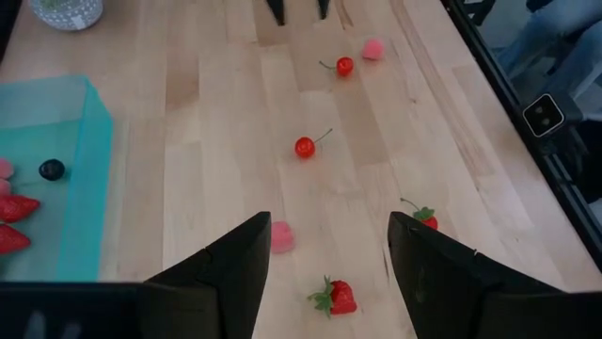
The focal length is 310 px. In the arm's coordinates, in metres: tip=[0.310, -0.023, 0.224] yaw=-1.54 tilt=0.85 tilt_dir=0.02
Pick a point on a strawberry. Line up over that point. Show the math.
Strawberry: pixel (340, 296)
Going straight down, the gripper lands at: (314, 300)
Offset right in the image ~ 0.025 m
Offset up in the image ~ 0.001 m
Image right, in the arm's axes = (cos(yaw), sin(yaw)) = (cos(-1.54), sin(-1.54)) = (0.031, -1.000)
Image up, in the arm's axes = (-sin(yaw), cos(yaw)) = (1.000, 0.031)
Move = offset right * image right + offset up * image up = 0.025 * (0.031, -1.000) + 0.001 * (1.000, 0.031) = (0.002, -0.025) m
Goal = tip + move = (0.310, -0.023) + (0.002, -0.025) = (0.312, -0.048) m
Length of the move = sqrt(0.002**2 + (-0.025)**2) = 0.025 m
Already lined up (within 0.02 m)? 0.025 >= 0.02, so no
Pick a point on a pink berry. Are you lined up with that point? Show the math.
Pink berry: pixel (280, 234)
Going straight down, the gripper lands at: (314, 300)
Offset right in the image ~ -0.034 m
Offset up in the image ~ 0.062 m
Image right, in the arm's axes = (cos(yaw), sin(yaw)) = (cos(-1.54), sin(-1.54)) = (0.031, -1.000)
Image up, in the arm's axes = (-sin(yaw), cos(yaw)) = (1.000, 0.031)
Move = offset right * image right + offset up * image up = -0.034 * (0.031, -1.000) + 0.062 * (1.000, 0.031) = (0.061, 0.036) m
Goal = tip + move = (0.310, -0.023) + (0.061, 0.036) = (0.371, 0.013) m
Length of the move = sqrt(0.061**2 + 0.036**2) = 0.071 m
Lined up (within 0.02 m)? 0.071 >= 0.02, so no
